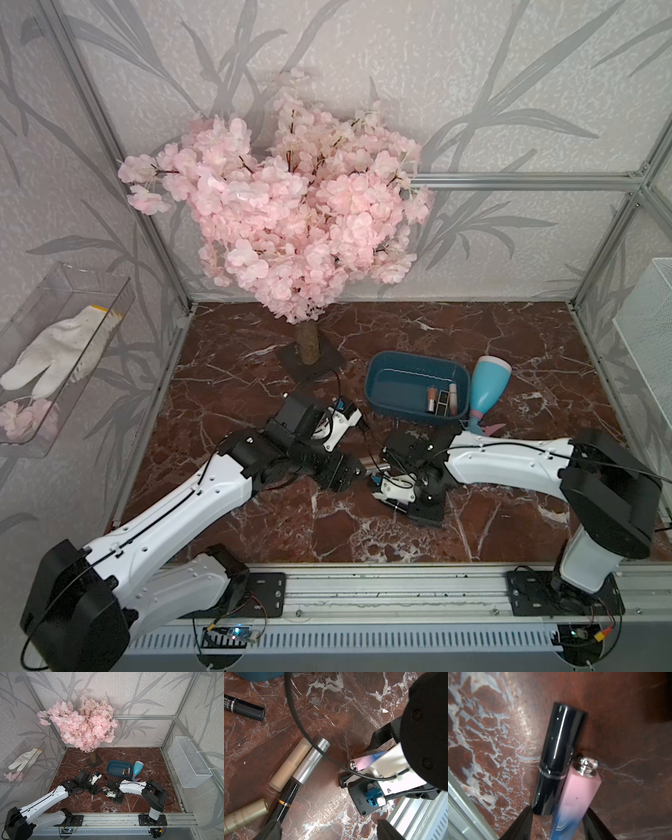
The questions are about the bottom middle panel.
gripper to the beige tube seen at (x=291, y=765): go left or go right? left
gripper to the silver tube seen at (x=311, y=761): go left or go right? left
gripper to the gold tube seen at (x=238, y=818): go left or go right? left
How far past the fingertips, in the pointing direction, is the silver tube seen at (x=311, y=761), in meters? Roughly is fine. 0.11 m
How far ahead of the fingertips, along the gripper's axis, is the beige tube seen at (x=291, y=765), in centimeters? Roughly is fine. 11 cm
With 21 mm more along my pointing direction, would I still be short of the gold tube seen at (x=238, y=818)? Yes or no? yes
